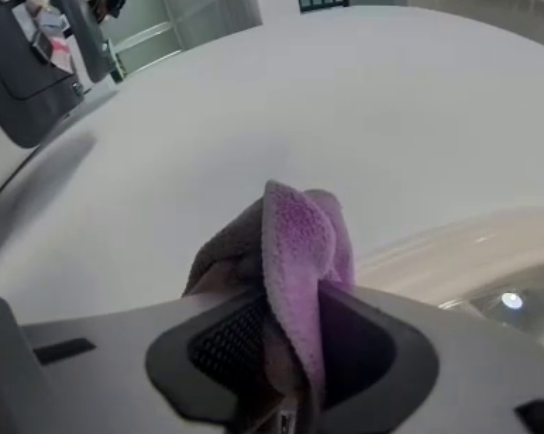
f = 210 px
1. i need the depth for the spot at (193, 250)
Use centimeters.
22.0
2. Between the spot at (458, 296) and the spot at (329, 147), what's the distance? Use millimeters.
211
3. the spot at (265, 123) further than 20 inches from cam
No
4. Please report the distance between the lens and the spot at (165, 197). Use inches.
11.0
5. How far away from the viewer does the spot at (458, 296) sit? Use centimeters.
9.5
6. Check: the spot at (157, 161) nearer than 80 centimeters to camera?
Yes
